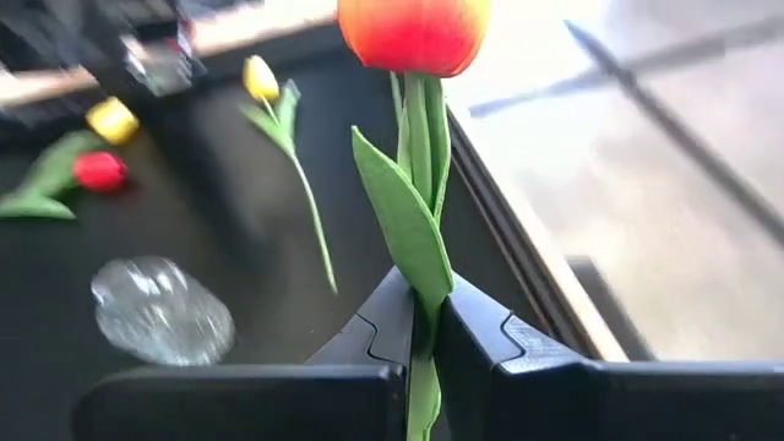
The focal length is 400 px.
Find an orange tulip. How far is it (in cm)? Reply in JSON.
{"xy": [414, 36], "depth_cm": 8.6}
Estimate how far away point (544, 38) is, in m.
2.000
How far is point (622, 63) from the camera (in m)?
1.825
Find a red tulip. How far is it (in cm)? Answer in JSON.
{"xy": [99, 167], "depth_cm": 47.7}
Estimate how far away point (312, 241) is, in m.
0.411
